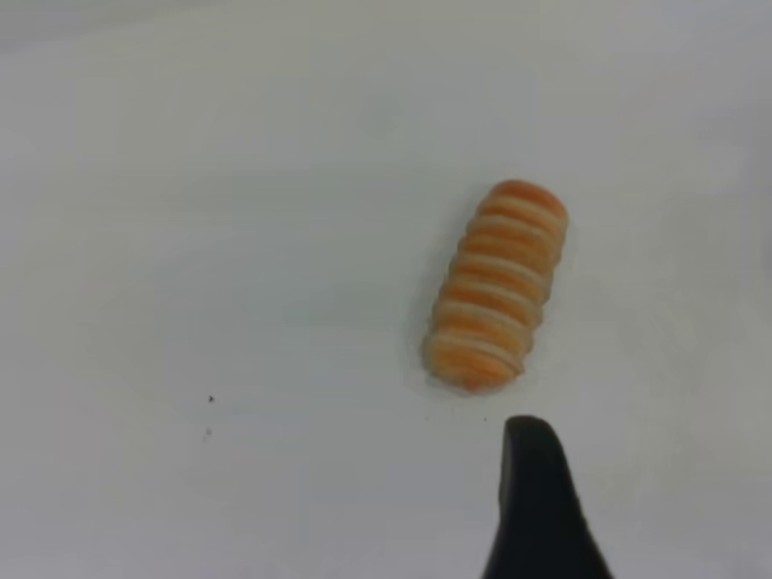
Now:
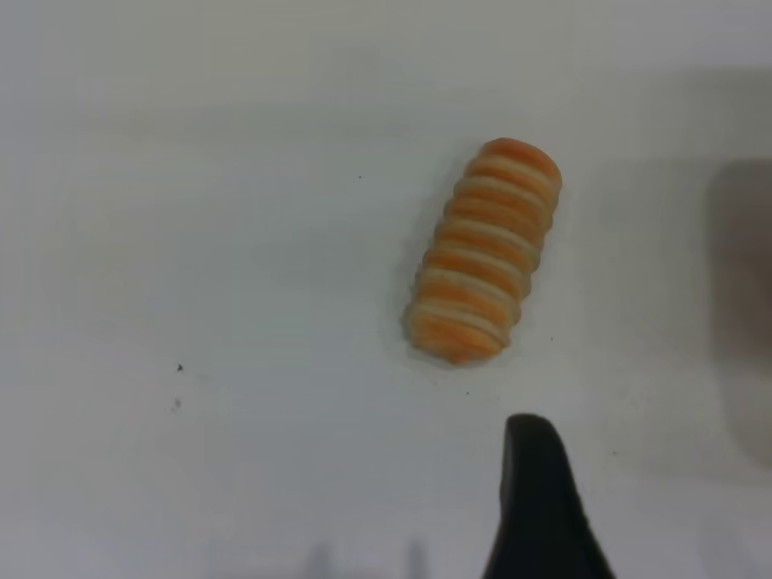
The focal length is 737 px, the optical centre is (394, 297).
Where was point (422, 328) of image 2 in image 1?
[440, 357]
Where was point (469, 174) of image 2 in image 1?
[480, 213]
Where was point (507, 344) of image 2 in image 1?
[521, 371]
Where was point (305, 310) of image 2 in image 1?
[329, 344]
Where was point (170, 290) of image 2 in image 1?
[202, 327]
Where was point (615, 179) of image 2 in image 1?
[620, 215]
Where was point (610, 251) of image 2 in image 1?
[618, 283]
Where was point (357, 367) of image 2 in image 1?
[379, 396]
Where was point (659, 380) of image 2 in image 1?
[669, 405]
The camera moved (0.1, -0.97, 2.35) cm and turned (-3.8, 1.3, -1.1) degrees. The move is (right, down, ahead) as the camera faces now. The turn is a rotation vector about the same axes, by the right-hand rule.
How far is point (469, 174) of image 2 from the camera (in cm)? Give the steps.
Match in image 1: (480, 213)
Lens distortion: small
Without the rotation = (480, 213) rotated by (3.8, -1.3, 1.1) degrees = (466, 165)
Parallax in y = 165 - 174 = -9 px, too small to triangulate
Depth by eye ≈ 41.0 cm
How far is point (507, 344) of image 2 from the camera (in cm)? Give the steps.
Match in image 1: (521, 371)
Lens distortion: small
Without the rotation = (521, 371) rotated by (3.8, -1.3, 1.1) degrees = (502, 324)
Parallax in y = 324 - 344 = -20 px
Pixels from centre = 324 - 297 = 27 px
Depth = (focal length * move down - pixels from centre * move ahead) / parallax = (737 * (-0.97) - 27 * 2.35) / (-20) = (-714.89 - 63.45) / (-20) = -778.34 / (-20) = 38.9 cm
